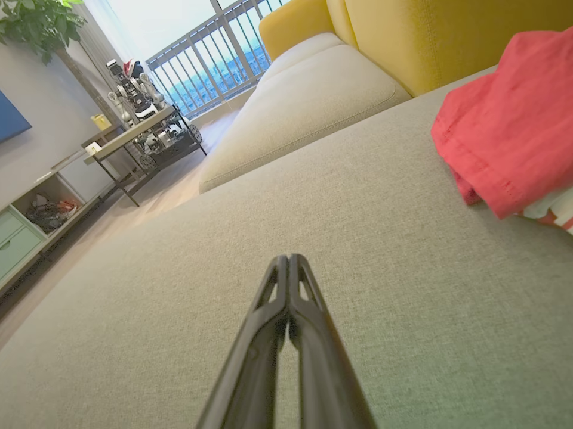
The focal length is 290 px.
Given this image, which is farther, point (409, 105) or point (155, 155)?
point (155, 155)

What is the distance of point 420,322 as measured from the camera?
0.168 m

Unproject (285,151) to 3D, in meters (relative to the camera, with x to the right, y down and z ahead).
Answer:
(-0.003, -0.143, 0.684)

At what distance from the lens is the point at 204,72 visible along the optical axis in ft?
12.510

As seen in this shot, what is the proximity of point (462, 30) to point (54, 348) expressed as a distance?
2.540ft

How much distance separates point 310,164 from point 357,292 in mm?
228

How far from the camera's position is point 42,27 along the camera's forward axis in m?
2.706

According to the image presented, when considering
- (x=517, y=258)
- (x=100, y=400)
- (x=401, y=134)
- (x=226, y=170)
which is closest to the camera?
(x=517, y=258)

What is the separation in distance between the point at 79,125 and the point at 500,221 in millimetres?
3690

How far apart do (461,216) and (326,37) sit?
7.203 ft

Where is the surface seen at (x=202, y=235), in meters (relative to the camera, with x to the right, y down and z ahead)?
(-0.105, 0.026, 0.367)

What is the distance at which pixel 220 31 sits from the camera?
3575 millimetres

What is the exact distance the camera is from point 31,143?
8.236ft

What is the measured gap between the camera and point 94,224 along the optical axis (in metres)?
2.450

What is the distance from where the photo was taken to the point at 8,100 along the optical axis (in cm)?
242.1

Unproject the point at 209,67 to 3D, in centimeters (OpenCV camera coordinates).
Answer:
(-94.5, -181.4, 376.2)

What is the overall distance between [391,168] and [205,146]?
2778mm

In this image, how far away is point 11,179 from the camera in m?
2.256

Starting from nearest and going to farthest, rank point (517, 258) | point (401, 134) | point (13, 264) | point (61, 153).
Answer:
1. point (517, 258)
2. point (401, 134)
3. point (13, 264)
4. point (61, 153)

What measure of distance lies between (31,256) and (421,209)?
2.433m

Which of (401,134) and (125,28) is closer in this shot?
(401,134)

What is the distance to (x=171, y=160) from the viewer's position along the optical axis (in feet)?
9.194

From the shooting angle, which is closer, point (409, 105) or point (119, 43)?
point (409, 105)
